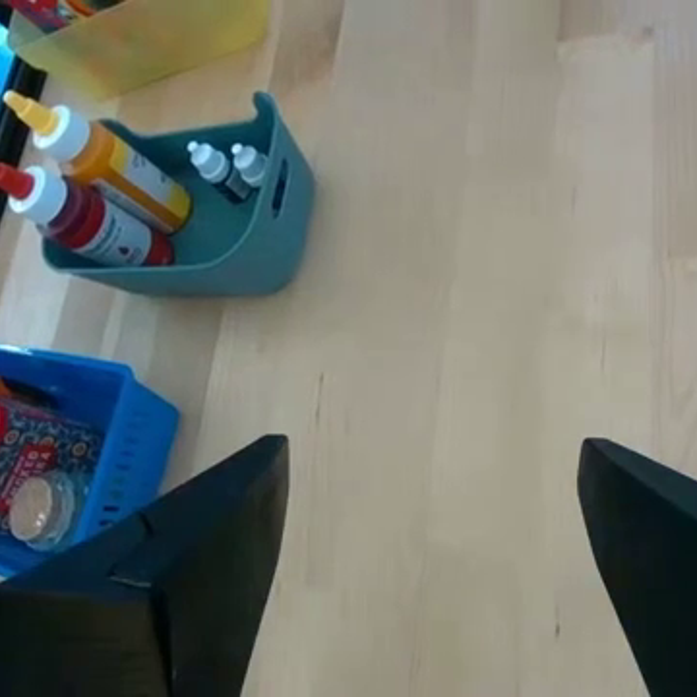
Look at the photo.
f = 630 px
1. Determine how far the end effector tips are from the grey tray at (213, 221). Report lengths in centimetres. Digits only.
32.5
